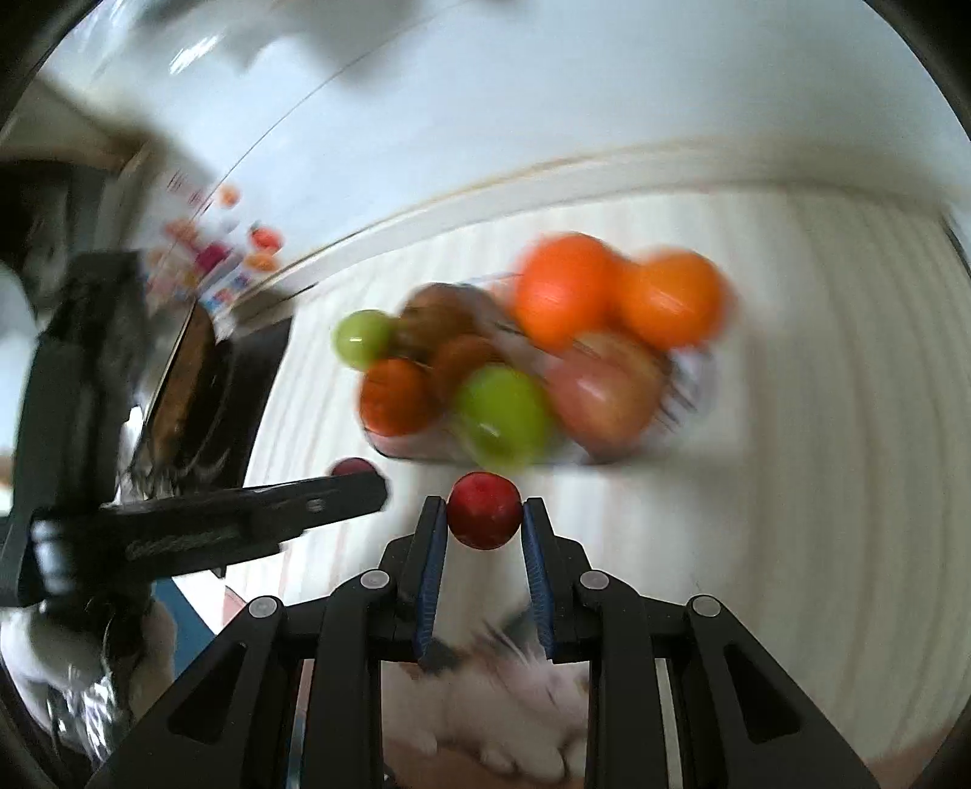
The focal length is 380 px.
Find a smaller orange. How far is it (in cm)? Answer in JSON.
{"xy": [672, 300], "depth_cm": 16.5}
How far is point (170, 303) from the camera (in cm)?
41.2
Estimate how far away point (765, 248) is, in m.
0.219
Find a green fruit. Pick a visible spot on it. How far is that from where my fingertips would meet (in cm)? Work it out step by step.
Where the fingertips would meet: pixel (486, 515), depth ≈ 12.9 cm
Green fruit: pixel (362, 338), depth ≈ 28.5 cm
Forward = object depth − fingertip depth = 28.5 − 12.9 = 15.6 cm
Right of the fingertips ≈ -9.7 cm
Down from the fingertips ≈ -9.5 cm
Distance = √(forward² + right² + down²) = √(15.6² + (-9.7)² + (-9.5)²) = 20.7 cm
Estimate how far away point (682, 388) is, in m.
0.201
